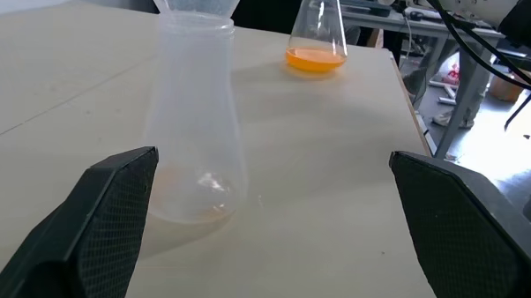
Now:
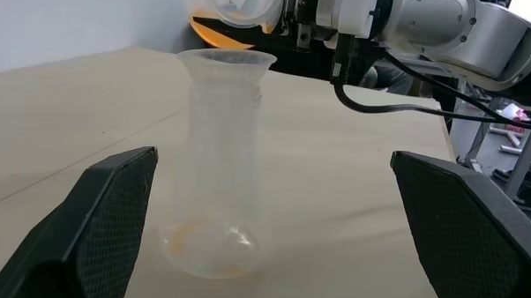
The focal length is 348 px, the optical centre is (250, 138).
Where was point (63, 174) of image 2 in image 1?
[11, 134]
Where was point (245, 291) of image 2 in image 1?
[226, 233]
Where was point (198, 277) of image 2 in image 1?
[176, 224]
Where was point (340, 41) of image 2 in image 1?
moved
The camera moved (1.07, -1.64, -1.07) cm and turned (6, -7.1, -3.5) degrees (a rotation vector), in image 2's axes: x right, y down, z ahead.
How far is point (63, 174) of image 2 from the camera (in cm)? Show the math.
In image 1: (11, 134)
Lens distortion: small
Without the rotation = (11, 134) rotated by (-6, 7.1, 3.5) degrees = (69, 157)
Disparity in y = 157 - 174 = -17 px
Pixels from centre = 157 - 138 = 19 px
Depth = (focal length * move down - pixels from centre * move ahead) / disparity = (348 * (-1.64) - 19 * (-1.07)) / (-17) = (-570.72 - (-20.33)) / (-17) = -550.39 / (-17) = 32.4 cm
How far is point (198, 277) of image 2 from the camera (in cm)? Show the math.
In image 1: (176, 224)
Lens distortion: small
Without the rotation = (176, 224) rotated by (-6, 7.1, 3.5) degrees = (212, 258)
Disparity in y = 258 - 277 = -19 px
Pixels from centre = 258 - 138 = 120 px
Depth = (focal length * move down - pixels from centre * move ahead) / disparity = (348 * (-1.64) - 120 * (-1.07)) / (-19) = (-570.72 - (-128.4)) / (-19) = -442.32 / (-19) = 23.3 cm
